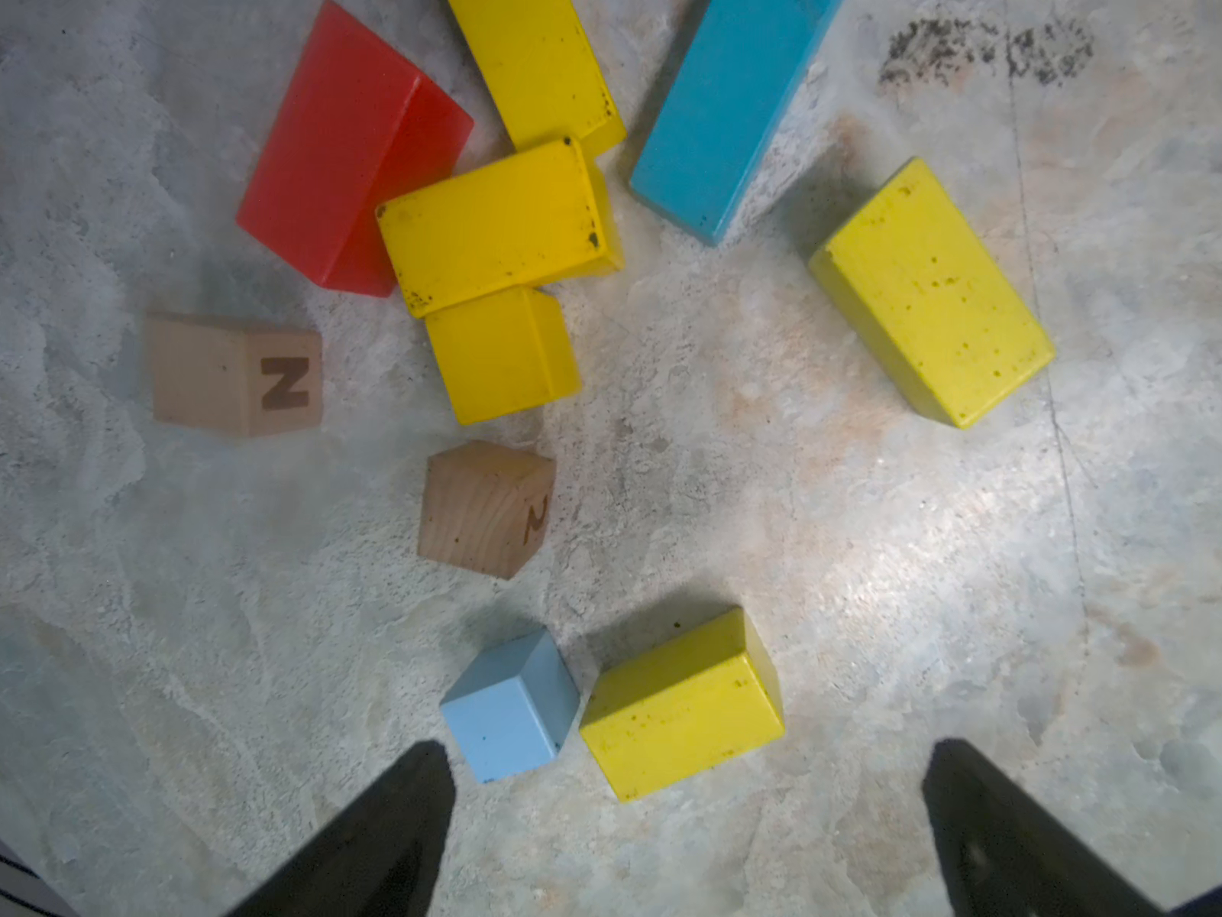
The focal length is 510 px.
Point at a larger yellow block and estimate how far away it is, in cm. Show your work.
Location: (525, 36)
Opposite edges: (490, 92), (590, 47)
Size in pixels = √((590 − 490)² + (92 − 47)²) = 110 px
Physical size ≈ 2.9 cm
Distance from the camera = focal length × physical size ÷ size in pixels = 510 × 2.9 ÷ 110 = 13.4 cm
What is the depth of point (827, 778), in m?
0.189
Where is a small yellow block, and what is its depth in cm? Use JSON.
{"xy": [515, 224], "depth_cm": 13.2}
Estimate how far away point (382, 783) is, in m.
0.080
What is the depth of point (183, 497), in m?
0.186
